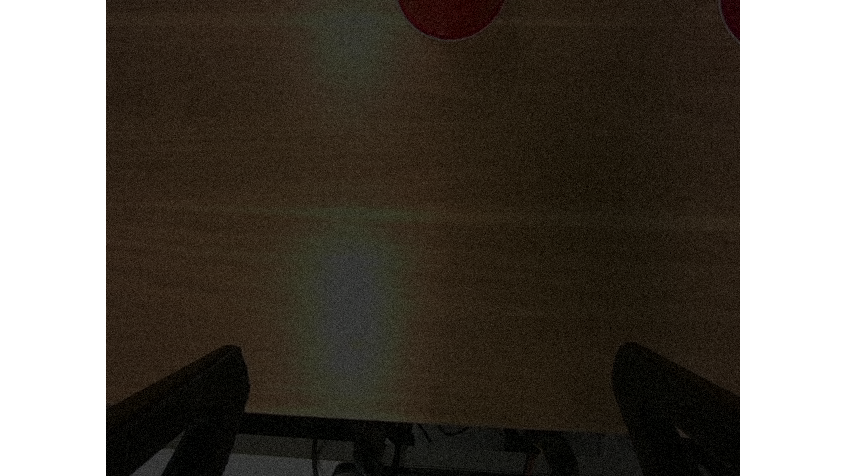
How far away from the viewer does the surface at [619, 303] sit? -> Roughly 32.2 centimeters.
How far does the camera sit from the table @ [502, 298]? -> Somewhere near 32.5 centimeters.
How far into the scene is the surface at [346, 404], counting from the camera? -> Around 33.1 centimeters.
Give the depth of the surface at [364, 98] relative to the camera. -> The surface at [364, 98] sits about 32.4 centimeters away.
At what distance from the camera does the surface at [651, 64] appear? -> About 31.5 centimeters.
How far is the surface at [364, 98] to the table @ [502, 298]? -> About 20.4 centimeters apart.
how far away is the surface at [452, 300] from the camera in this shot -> 32.6 centimeters, roughly.
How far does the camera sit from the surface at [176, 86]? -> Estimated at 32.9 centimeters.
